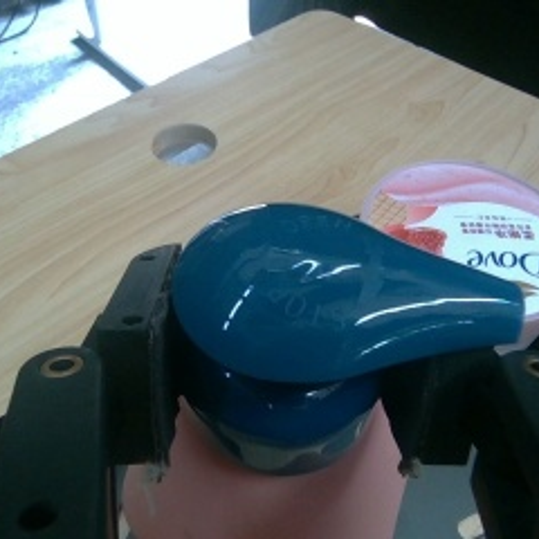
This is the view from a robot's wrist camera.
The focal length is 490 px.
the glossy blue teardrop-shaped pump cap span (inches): 2.2
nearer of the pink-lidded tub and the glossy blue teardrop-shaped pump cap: glossy blue teardrop-shaped pump cap
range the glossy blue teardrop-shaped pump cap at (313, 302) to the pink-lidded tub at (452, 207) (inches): 6.8
